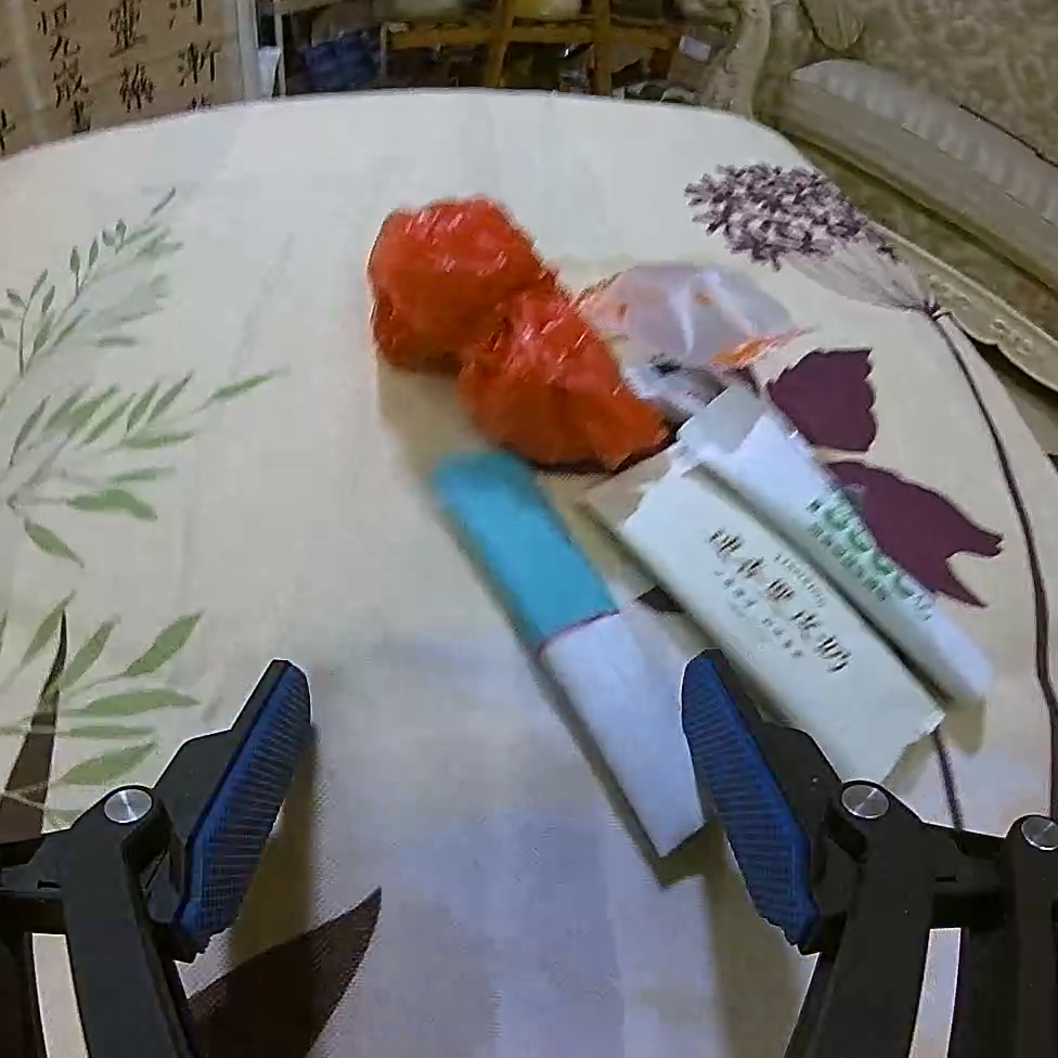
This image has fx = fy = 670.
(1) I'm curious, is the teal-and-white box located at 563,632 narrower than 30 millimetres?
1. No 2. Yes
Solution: 2
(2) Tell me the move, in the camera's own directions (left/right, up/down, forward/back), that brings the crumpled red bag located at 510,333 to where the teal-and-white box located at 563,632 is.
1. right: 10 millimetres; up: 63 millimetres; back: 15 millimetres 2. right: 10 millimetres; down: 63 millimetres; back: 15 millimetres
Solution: 2
